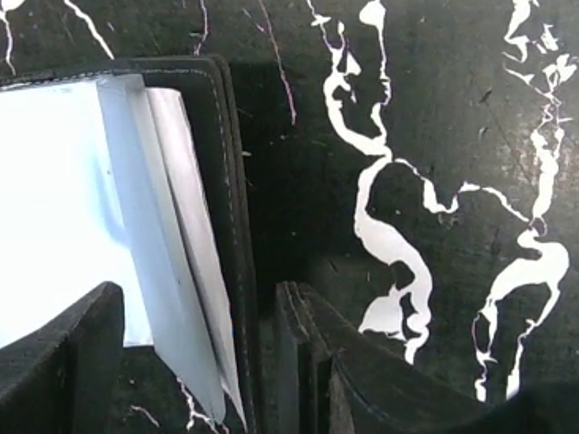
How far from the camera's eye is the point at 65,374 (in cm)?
8.9

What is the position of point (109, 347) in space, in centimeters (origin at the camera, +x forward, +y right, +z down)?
(12.6, -3.8, 2.7)

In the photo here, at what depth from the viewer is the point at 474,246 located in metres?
0.199

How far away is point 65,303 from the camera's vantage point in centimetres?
21.3

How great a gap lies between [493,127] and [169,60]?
0.095m

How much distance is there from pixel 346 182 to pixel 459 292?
5.1cm

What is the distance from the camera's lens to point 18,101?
0.191 metres

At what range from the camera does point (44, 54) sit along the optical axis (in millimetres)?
202

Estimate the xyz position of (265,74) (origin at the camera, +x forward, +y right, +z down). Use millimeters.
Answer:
(192, -8, -44)

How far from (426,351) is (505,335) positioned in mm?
26

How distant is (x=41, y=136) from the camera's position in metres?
0.192

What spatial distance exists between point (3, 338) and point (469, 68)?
18.6 cm

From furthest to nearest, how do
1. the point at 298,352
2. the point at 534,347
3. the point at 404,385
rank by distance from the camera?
the point at 534,347 → the point at 298,352 → the point at 404,385

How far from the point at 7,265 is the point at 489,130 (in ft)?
0.545

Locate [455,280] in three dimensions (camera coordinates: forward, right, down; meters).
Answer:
(0.204, 0.052, 0.020)

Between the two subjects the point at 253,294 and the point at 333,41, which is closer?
the point at 333,41

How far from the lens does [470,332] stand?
0.687ft

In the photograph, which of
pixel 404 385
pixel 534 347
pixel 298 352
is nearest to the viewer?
pixel 404 385

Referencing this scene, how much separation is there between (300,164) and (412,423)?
0.465 feet

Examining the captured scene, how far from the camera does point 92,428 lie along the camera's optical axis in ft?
0.350

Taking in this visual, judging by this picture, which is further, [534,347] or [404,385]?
[534,347]

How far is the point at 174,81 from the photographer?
172mm
